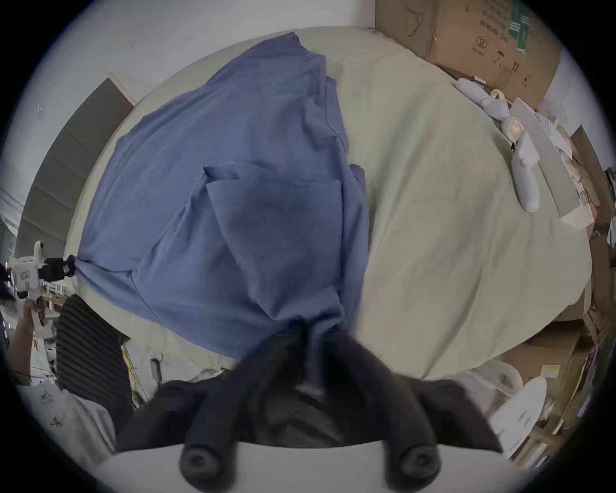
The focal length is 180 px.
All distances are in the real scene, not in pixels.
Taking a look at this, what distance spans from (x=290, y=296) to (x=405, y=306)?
0.265ft

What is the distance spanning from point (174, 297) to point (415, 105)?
1.145 feet

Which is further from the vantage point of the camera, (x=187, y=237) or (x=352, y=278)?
(x=187, y=237)

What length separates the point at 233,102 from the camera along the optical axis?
0.190 meters

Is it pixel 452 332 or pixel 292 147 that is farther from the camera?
pixel 292 147

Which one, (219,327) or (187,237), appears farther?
(187,237)

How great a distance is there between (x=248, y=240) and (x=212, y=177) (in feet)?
0.286

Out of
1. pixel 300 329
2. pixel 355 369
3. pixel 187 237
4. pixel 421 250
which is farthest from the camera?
pixel 187 237

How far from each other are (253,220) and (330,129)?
0.361 feet

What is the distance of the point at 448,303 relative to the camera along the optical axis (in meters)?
0.106

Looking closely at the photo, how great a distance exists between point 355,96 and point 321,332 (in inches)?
10.40

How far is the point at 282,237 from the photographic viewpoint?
0.129 m

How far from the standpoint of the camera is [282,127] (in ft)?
0.529

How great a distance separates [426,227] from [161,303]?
0.236m

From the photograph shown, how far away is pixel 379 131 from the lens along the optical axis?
0.157 meters

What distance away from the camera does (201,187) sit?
153mm

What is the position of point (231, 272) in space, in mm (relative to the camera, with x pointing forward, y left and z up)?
(130, 58, -19)

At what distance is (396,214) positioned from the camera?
0.130 metres

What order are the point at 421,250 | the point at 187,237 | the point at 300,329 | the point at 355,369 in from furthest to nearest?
1. the point at 187,237
2. the point at 421,250
3. the point at 300,329
4. the point at 355,369

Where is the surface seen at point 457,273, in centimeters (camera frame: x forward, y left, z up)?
(11.1, -11.8, -2.1)

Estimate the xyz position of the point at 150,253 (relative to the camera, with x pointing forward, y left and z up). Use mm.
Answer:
(144, 164, -7)

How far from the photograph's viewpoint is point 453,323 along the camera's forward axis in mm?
102

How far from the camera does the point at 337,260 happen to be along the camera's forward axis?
122 mm
